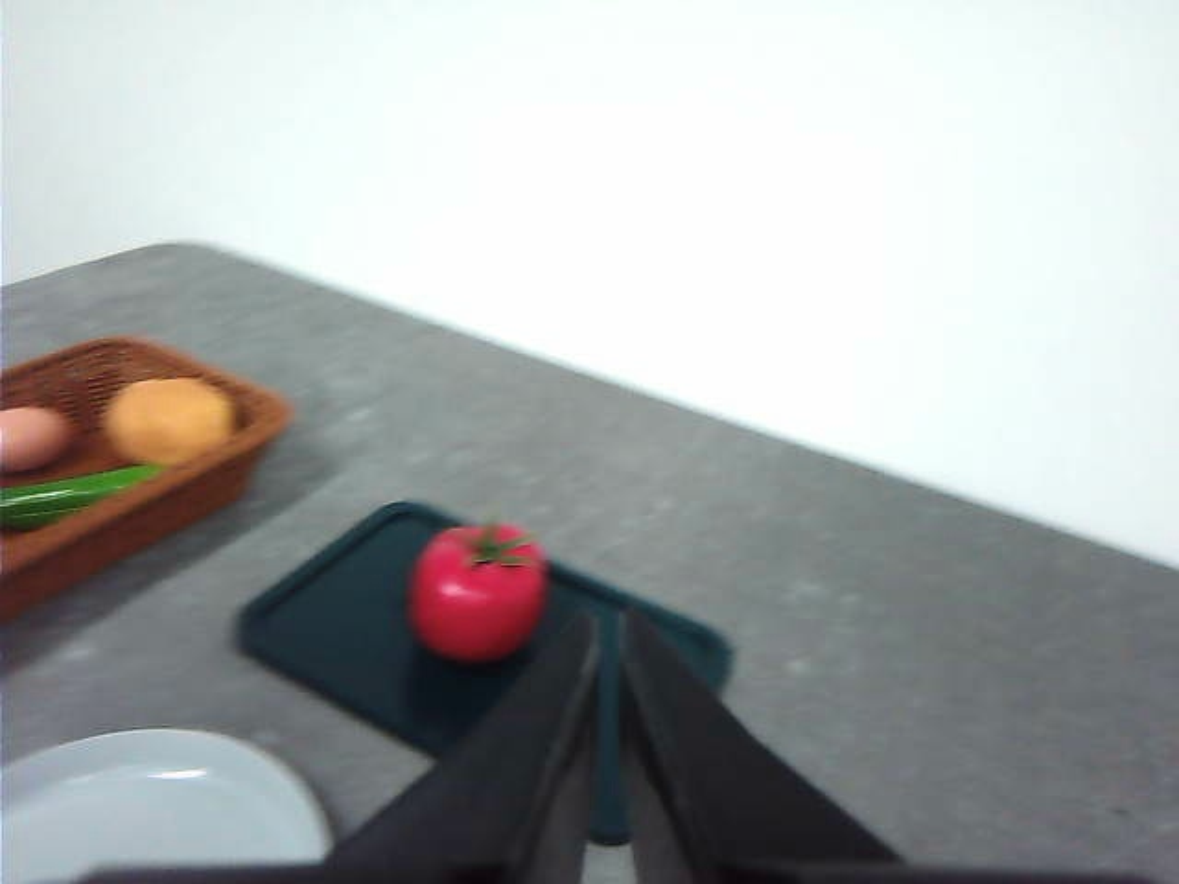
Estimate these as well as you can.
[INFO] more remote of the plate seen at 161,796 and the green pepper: the green pepper
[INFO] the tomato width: 7.4 centimetres
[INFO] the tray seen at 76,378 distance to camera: 60.2 centimetres
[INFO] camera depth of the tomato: 45.2 centimetres
